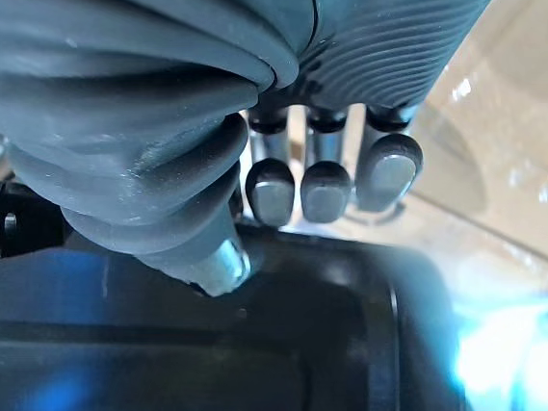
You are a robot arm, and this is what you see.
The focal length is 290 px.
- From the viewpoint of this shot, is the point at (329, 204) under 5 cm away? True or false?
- False.
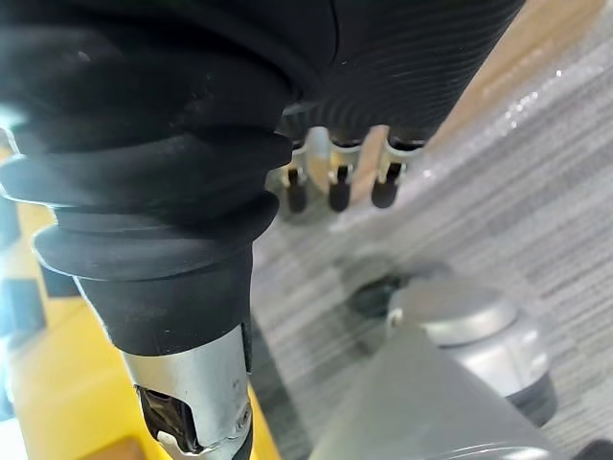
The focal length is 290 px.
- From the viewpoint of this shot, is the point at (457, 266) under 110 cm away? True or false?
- True.
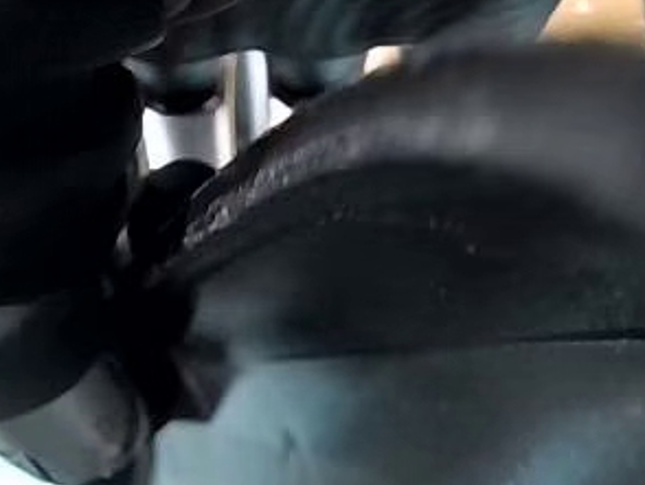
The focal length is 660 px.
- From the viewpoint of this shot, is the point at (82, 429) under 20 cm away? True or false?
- True.
